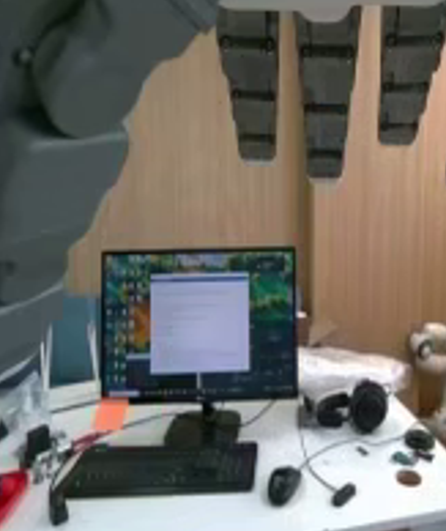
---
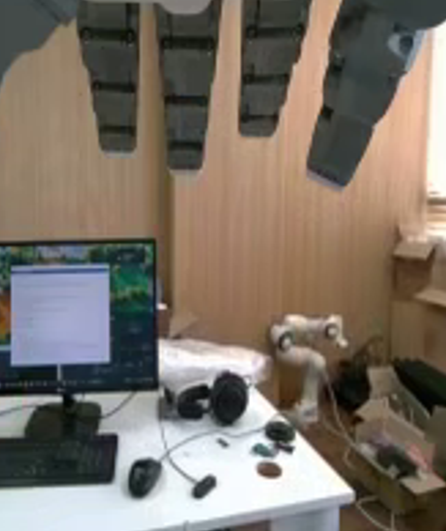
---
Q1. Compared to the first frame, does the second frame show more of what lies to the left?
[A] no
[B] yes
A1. [A]

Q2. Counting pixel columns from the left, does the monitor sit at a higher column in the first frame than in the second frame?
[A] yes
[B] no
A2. [A]

